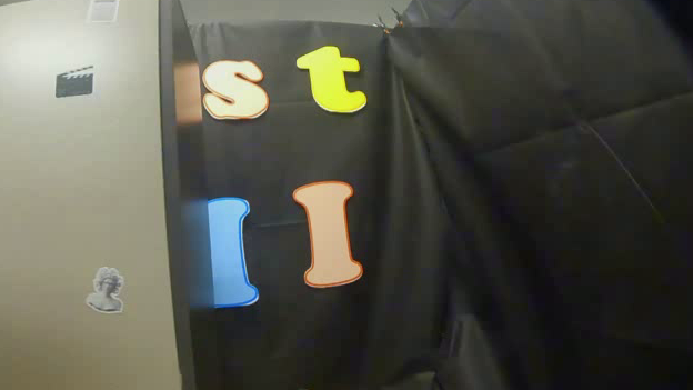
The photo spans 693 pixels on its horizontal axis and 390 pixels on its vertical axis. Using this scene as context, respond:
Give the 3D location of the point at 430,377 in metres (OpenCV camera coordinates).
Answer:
(0.284, 0.544, 0.864)

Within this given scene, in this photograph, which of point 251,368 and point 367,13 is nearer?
point 251,368

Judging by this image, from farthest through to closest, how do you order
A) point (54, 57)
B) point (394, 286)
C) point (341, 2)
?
1. point (341, 2)
2. point (394, 286)
3. point (54, 57)

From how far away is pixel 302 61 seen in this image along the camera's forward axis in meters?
1.028

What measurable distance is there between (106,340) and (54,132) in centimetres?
22.3

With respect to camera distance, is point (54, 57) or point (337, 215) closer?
point (54, 57)

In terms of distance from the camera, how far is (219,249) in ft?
2.598

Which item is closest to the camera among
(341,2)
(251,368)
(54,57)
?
(54,57)

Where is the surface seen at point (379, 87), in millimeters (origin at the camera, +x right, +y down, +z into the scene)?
(125, -377, 1068)

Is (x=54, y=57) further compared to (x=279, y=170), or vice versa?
(x=279, y=170)

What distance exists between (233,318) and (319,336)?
234 millimetres

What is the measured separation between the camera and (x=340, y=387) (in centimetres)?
84.2

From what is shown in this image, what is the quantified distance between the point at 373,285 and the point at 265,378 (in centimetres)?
40.0

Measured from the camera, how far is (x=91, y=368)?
0.210 m

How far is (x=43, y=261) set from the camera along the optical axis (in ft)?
0.688

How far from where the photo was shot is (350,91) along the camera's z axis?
1039 millimetres

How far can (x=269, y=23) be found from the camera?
1.046 m

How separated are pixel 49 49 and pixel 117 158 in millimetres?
170

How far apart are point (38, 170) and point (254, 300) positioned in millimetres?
672

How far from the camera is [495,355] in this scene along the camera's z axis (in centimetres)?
73.4

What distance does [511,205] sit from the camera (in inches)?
26.51

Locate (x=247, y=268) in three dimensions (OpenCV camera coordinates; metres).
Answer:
(-0.244, 0.207, 0.832)

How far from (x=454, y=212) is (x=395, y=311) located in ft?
1.096
